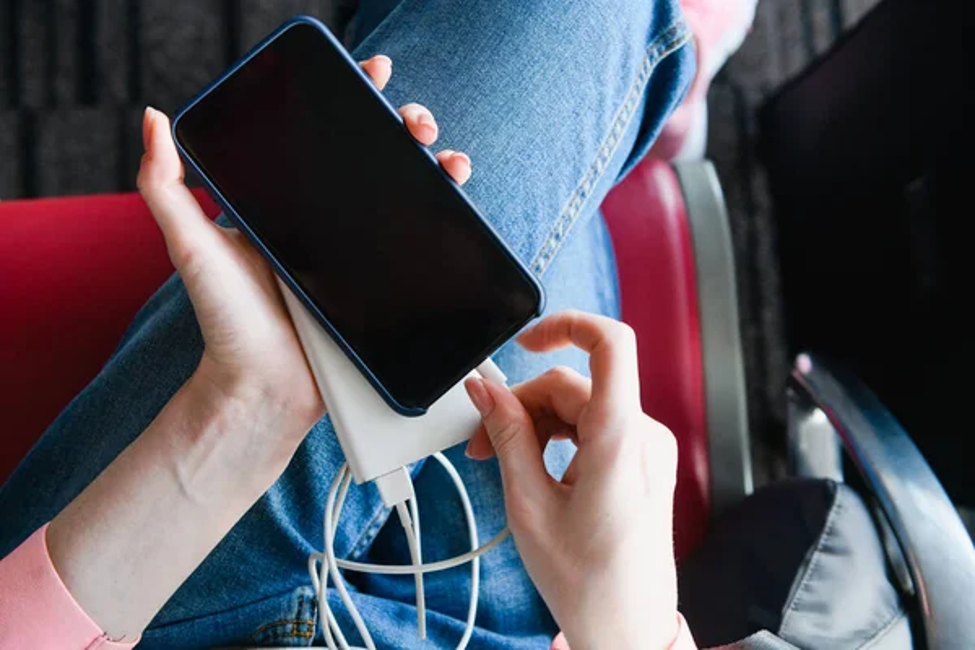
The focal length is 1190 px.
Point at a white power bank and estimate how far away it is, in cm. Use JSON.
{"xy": [372, 415], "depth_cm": 46.9}
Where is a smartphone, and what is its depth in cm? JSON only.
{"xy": [355, 215], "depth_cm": 46.1}
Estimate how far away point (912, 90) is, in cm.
69.3
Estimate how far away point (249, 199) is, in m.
0.464
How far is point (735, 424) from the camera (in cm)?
62.4
